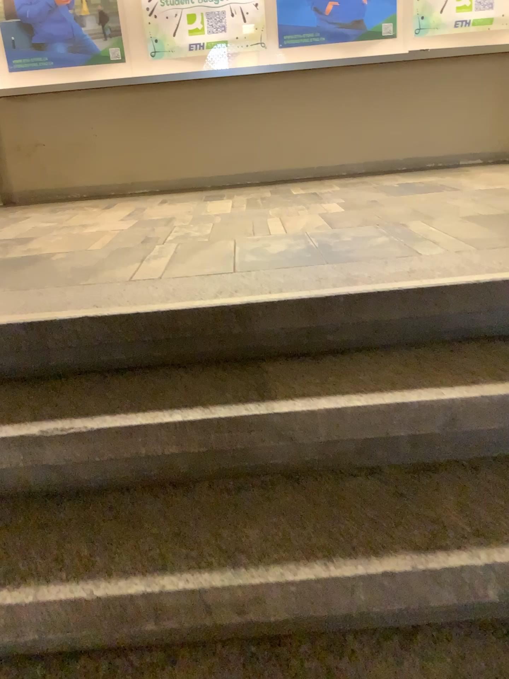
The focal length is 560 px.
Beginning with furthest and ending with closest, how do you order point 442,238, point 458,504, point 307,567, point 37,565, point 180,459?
1. point 442,238
2. point 180,459
3. point 458,504
4. point 37,565
5. point 307,567

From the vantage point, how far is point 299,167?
4305 millimetres

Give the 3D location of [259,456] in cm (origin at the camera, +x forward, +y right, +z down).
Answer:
(125, 1, 28)

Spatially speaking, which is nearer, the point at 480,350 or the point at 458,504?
the point at 458,504

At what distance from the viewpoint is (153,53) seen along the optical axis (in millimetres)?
4000

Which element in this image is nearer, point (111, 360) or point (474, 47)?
point (111, 360)

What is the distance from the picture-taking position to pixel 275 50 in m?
4.02

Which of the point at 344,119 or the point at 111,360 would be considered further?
the point at 344,119

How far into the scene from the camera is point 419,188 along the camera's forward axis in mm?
3178

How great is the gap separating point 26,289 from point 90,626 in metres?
1.03

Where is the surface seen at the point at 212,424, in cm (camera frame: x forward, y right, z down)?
(117, -9, 19)

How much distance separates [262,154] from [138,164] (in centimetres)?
95

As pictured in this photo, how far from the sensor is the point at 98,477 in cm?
126

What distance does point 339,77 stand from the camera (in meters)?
4.13

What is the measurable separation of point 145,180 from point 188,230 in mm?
2078

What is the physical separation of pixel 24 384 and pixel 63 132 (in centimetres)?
331

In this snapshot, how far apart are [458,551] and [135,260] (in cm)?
138

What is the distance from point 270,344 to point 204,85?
3.28 metres

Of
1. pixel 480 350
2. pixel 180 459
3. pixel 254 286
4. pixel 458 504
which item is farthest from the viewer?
pixel 254 286

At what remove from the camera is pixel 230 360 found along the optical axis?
1448 mm

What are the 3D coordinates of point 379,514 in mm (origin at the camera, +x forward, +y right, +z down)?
(1099, 245, 355)

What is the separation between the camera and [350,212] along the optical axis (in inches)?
99.8

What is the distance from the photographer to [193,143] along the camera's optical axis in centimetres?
424
